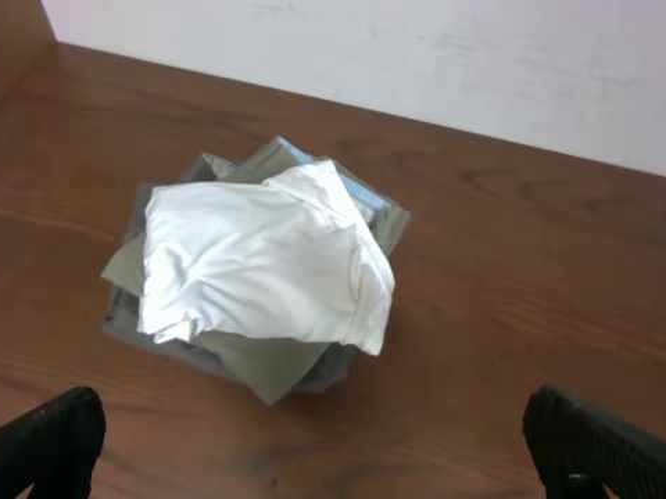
Euclidean distance to the white cloth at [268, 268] from fingertips: 36.6 centimetres.
